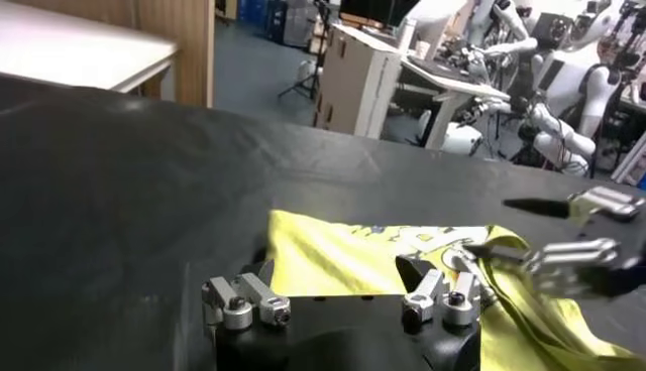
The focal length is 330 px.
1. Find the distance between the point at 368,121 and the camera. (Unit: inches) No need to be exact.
51 in
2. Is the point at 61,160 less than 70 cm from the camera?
yes
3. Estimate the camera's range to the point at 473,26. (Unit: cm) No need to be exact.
267 cm
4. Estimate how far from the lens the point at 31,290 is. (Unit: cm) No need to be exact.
24 cm
